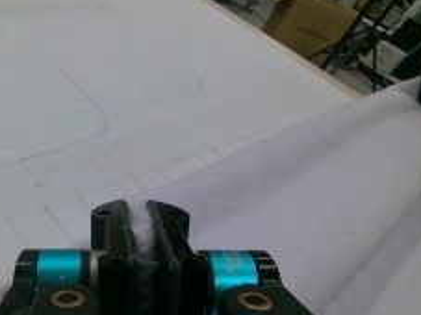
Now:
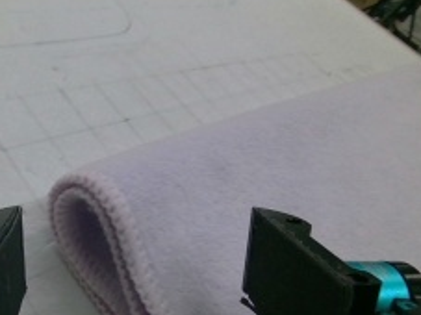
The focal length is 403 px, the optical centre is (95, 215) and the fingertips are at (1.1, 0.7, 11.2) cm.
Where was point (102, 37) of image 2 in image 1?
[81, 143]
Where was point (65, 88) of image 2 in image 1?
[50, 203]
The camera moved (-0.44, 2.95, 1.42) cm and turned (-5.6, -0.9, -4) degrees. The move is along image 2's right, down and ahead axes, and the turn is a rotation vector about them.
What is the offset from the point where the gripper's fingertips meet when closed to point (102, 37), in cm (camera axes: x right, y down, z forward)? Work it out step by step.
In image 1: (81, 143)
Lens distortion: small
Without the rotation = (81, 143) rotated by (5.6, 0.9, 4) degrees = (94, 101)
Disparity in y = 101 - 37 = 64 px
Pixels from centre = 101 - 215 = -114 px
Depth = (focal length * move down - pixels from centre * move ahead) / disparity = (403 * 2.95 - (-114) * 1.42) / 64 = (1188.85 - (-161.88)) / 64 = 1350.73 / 64 = 21.1 cm
Right of the camera = (x - centre x) * depth / focal length = (102 - 95) * 21.1 / 403 = 0.4 cm
Down from the camera = (y - centre y) * depth / focal length = (37 - 215) * 21.1 / 403 = -9.3 cm
From the fingertips = (right, down, depth) - fingertips = (0.4, -9.3, 21.1) - (1.1, 0.7, 11.2) = (-0.7, -10.0, 9.9) cm
Would the fingertips close on that exact spot? no
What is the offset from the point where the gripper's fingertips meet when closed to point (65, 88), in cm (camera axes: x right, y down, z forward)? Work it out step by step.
In image 1: (50, 203)
Lens distortion: small
Without the rotation = (50, 203) rotated by (5.6, 0.9, 4) degrees = (58, 160)
Disparity in y = 160 - 88 = 72 px
Pixels from centre = 160 - 215 = -55 px
Depth = (focal length * move down - pixels from centre * move ahead) / disparity = (403 * 2.95 - (-55) * 1.42) / 72 = (1188.85 - (-78.1)) / 72 = 1266.95 / 72 = 17.6 cm
Right of the camera = (x - centre x) * depth / focal length = (65 - 95) * 17.6 / 403 = -1.3 cm
Down from the camera = (y - centre y) * depth / focal length = (88 - 215) * 17.6 / 403 = -5.5 cm
From the fingertips = (right, down, depth) - fingertips = (-1.3, -5.5, 17.6) - (1.1, 0.7, 11.2) = (-2.4, -6.2, 6.4) cm
Would the fingertips close on that exact spot? no
